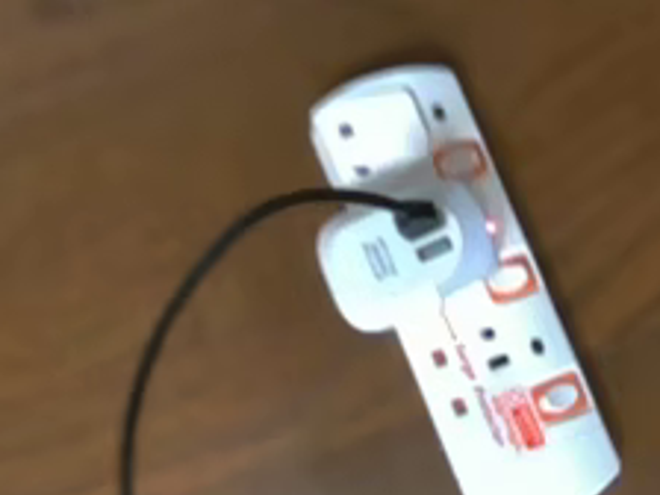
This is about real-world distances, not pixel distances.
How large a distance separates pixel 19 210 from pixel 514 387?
10.28 inches

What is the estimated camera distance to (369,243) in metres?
0.385

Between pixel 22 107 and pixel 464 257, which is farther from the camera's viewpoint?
pixel 22 107

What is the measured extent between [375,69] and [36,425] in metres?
0.239

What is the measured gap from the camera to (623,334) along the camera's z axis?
0.417 m

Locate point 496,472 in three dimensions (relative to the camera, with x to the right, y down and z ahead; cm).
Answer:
(7.0, 9.5, 39.4)

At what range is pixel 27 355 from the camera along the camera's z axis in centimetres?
47.5

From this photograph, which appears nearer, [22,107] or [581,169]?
[581,169]

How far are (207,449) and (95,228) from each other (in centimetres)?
12.3

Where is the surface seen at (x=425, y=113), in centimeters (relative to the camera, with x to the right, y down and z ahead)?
(4.1, -5.7, 42.0)

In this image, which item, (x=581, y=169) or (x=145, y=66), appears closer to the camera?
(x=581, y=169)

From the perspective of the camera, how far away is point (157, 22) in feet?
1.585

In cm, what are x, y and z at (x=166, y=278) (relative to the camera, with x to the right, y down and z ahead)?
(-7.9, 1.6, 46.4)

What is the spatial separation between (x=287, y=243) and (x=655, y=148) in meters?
0.170

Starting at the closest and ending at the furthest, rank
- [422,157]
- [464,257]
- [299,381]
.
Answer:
[464,257]
[422,157]
[299,381]

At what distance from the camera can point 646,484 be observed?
1.326 ft

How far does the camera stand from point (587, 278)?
42.3cm

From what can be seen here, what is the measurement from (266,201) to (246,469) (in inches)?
4.99

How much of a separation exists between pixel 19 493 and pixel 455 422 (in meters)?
0.223

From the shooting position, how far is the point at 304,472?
436 millimetres

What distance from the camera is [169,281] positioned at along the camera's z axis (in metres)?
0.464

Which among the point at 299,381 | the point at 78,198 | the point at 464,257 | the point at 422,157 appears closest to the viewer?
the point at 464,257

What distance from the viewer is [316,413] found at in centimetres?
43.9
